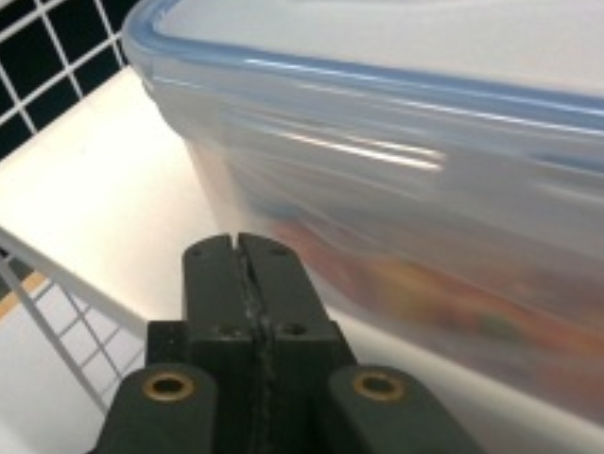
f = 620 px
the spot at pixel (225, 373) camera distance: 7.8 centimetres
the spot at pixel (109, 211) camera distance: 18.5 centimetres
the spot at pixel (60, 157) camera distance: 21.2 centimetres
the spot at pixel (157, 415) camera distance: 6.2 centimetres
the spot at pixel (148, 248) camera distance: 17.0 centimetres
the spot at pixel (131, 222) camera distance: 18.0 centimetres
